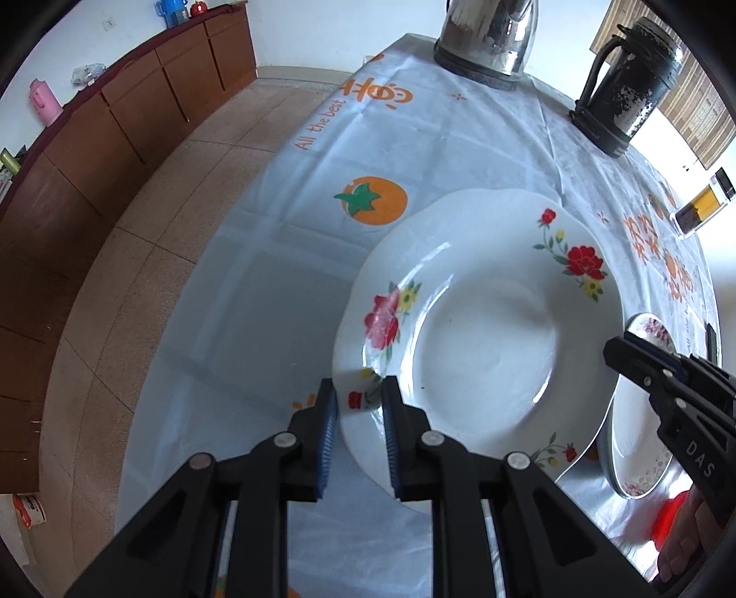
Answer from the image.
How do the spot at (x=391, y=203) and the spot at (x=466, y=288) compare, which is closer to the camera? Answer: The spot at (x=466, y=288)
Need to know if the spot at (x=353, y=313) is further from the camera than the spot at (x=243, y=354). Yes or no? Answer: No
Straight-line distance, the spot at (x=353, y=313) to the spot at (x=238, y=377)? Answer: 4.0in
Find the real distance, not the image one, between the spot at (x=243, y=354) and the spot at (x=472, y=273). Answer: 5.9in
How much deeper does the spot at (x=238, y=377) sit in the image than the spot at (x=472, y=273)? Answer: 1.0in
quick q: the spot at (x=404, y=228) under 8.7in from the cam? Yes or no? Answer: Yes
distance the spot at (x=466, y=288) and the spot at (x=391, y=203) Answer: 4.2in
